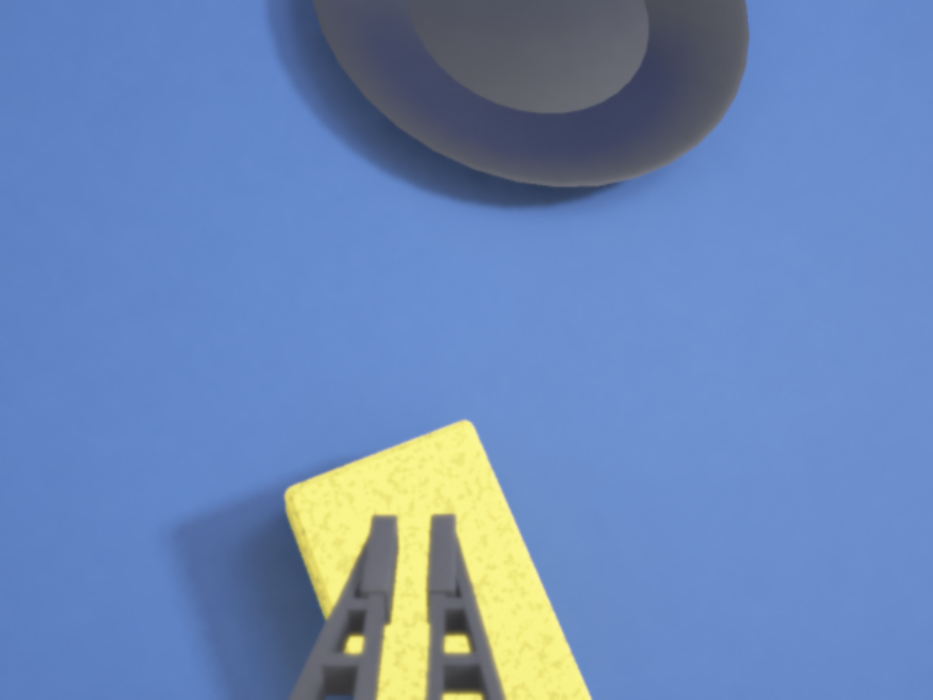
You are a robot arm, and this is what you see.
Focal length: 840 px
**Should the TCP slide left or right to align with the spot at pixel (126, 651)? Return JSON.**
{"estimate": "left"}

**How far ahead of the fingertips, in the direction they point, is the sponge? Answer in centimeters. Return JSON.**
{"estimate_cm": 6.1}

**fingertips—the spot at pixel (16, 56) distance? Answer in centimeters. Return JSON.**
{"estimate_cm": 25.5}

